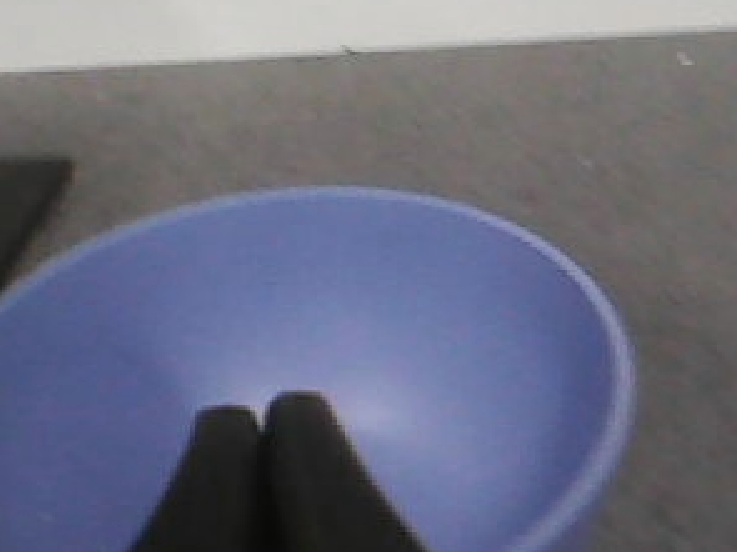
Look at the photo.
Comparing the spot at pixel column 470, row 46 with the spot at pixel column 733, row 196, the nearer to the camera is the spot at pixel column 733, row 196.
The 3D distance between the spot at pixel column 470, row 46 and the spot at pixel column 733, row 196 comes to 17 centimetres.
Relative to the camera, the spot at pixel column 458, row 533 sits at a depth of 30 centimetres.
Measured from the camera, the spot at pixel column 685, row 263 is 40 centimetres away.
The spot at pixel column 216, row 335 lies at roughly 33 centimetres from the camera.
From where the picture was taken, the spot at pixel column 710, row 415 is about 34 centimetres away.
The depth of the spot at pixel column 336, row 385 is 33 centimetres.
